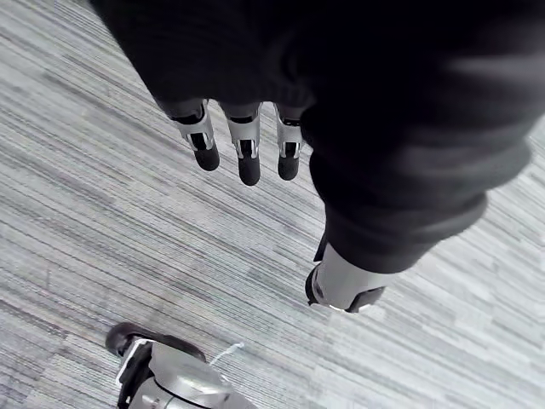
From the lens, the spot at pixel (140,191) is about 60.3 centimetres away.
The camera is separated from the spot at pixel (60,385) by 48.9 centimetres.
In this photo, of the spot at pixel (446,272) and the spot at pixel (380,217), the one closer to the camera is the spot at pixel (380,217).
